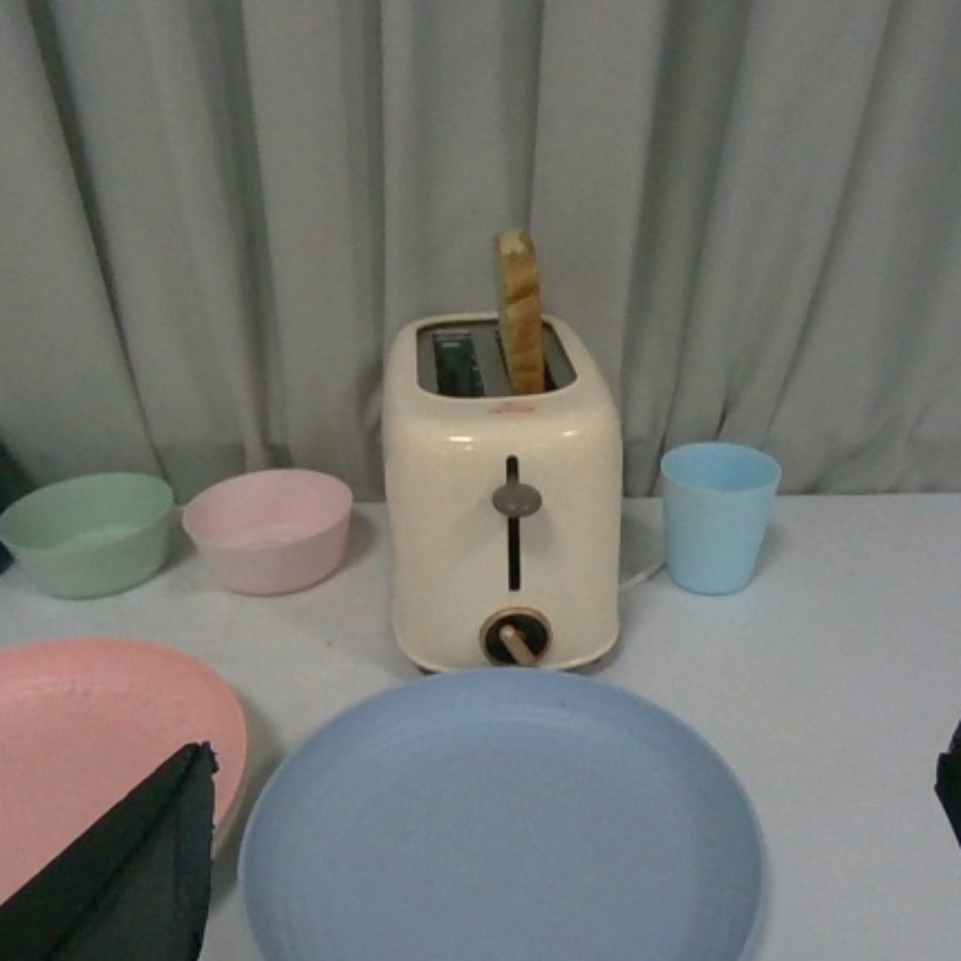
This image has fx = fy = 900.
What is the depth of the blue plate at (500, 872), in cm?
38.3
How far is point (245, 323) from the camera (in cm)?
62.8
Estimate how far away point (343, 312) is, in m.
0.62
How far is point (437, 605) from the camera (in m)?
0.49
